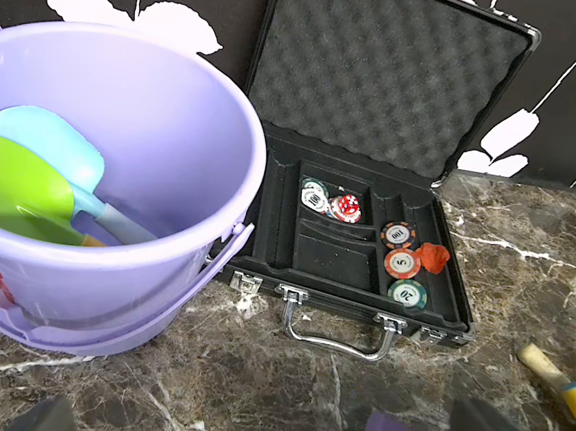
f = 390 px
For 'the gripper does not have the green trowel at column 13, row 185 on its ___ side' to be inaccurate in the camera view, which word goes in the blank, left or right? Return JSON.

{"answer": "left"}

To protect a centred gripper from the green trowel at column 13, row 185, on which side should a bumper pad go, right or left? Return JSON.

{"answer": "left"}

